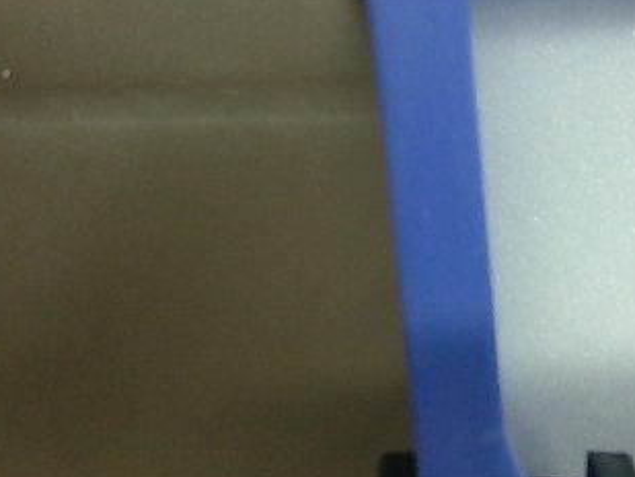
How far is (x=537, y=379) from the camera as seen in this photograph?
0.809 feet

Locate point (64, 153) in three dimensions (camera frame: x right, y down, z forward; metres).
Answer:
(-0.064, -0.022, 0.254)

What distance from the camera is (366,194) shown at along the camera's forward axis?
251mm

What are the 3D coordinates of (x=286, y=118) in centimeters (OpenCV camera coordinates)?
(-0.8, -3.1, 24.9)

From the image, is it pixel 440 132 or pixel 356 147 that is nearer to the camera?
pixel 440 132

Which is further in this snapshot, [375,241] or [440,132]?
[375,241]

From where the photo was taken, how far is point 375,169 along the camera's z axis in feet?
0.819

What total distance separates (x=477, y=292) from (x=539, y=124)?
0.427 ft

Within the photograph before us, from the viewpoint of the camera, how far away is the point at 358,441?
26.5 cm

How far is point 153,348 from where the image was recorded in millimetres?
264

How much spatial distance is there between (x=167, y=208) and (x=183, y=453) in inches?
2.65

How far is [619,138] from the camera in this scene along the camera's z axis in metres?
0.234

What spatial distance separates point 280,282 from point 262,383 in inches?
1.11

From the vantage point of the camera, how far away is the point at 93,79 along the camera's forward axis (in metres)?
0.250

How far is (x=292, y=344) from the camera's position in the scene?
26.1cm

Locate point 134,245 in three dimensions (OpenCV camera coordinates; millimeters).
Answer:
(-47, 2, 258)

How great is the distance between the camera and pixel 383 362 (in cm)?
26.0

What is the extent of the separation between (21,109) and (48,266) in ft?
0.135

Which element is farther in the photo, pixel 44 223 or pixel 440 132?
pixel 44 223

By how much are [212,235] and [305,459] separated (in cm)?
6.7

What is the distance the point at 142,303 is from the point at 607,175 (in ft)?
0.414
